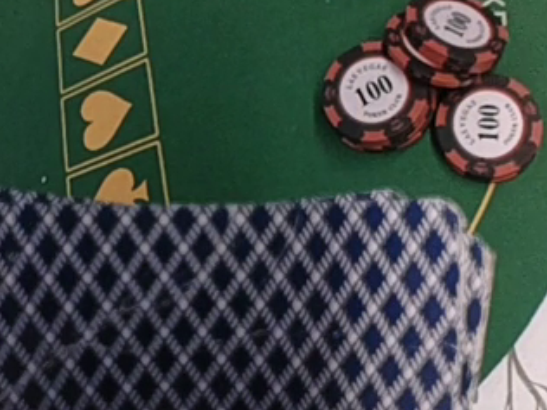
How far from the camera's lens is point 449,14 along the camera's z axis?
0.210 meters

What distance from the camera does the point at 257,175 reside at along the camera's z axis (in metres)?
0.242

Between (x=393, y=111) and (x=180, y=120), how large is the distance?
0.100 meters

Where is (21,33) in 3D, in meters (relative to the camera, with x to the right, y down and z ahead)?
(-0.146, -0.104, 0.317)

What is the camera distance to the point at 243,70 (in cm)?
25.5

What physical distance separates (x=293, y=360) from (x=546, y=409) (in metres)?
0.171

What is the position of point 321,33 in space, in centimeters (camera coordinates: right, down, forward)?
(2.1, -7.3, 24.5)

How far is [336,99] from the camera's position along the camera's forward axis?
0.217 m

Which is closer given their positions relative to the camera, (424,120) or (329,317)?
(329,317)

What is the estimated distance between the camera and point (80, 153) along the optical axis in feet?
0.915

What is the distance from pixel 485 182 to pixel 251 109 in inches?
3.99

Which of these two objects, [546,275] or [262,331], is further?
[546,275]

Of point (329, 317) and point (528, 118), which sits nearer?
point (329, 317)

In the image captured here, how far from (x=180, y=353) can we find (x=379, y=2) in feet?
0.706

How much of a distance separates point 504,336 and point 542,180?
0.057 metres

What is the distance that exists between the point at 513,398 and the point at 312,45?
0.524 feet

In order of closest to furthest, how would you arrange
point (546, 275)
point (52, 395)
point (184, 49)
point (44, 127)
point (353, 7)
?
point (52, 395)
point (546, 275)
point (353, 7)
point (184, 49)
point (44, 127)

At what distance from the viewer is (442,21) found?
0.208 meters

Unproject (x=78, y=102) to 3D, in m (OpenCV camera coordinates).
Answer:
(-0.098, -0.053, 0.287)

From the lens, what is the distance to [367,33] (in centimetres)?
23.7

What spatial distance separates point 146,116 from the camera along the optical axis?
269 mm

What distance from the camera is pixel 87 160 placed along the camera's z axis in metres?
0.276

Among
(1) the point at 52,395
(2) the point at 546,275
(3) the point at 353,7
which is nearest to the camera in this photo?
(1) the point at 52,395
